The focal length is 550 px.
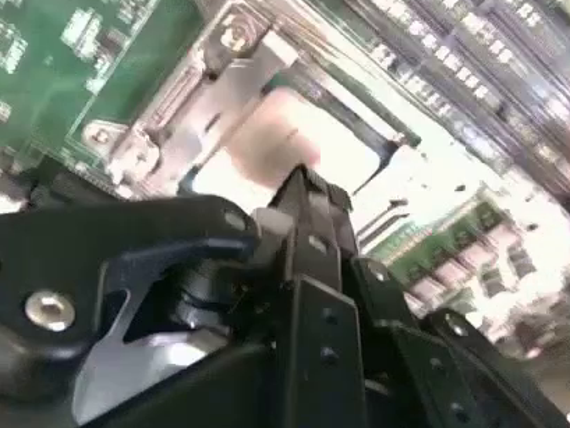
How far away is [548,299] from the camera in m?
0.205

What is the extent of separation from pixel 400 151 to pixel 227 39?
0.058 meters

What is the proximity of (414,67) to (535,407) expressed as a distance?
89 mm

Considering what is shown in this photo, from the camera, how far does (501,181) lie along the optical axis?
0.567 feet

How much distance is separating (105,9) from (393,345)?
0.109 m

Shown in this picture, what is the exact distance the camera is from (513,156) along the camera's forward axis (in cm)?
16.6

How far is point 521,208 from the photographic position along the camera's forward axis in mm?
179

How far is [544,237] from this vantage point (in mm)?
187

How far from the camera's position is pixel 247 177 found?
164mm

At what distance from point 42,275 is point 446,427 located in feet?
0.204

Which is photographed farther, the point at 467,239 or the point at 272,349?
the point at 467,239

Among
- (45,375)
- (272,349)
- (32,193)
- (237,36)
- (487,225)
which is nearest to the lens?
(45,375)

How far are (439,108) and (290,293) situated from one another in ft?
0.278

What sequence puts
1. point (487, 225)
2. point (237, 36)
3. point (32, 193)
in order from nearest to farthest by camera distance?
1. point (237, 36)
2. point (32, 193)
3. point (487, 225)

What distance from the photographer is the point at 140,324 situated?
10.8cm

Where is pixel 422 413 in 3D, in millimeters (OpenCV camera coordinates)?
(21, 30, 83)

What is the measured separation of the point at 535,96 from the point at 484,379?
8.5cm

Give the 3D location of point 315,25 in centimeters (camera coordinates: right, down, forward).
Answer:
(0.8, -4.8, 14.2)

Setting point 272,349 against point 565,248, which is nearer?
point 272,349

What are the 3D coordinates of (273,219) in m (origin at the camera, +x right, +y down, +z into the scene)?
(-0.003, 0.001, 0.134)

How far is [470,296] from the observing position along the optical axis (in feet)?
0.665

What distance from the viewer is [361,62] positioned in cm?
14.8

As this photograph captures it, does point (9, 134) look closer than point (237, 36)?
No
